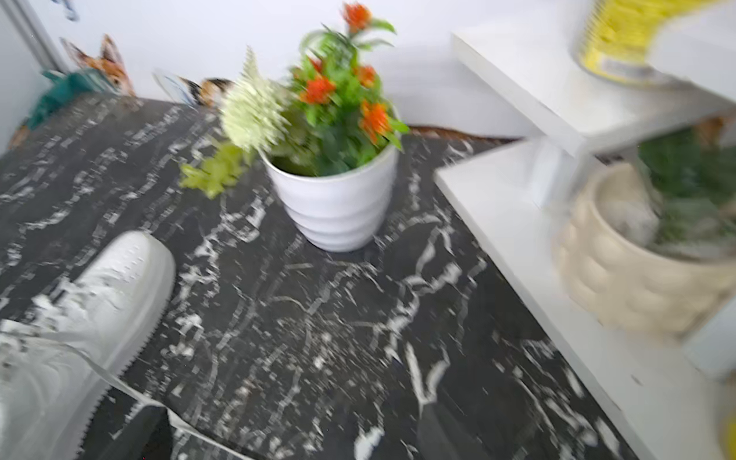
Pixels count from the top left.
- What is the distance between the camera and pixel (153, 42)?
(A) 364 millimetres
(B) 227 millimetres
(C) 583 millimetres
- C
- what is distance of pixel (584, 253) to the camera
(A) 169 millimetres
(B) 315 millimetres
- B
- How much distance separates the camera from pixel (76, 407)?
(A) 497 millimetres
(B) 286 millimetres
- B
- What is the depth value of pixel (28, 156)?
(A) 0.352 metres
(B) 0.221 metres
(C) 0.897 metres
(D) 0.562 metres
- D
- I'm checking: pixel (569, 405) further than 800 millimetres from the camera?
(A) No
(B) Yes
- A
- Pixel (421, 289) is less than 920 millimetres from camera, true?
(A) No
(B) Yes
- B
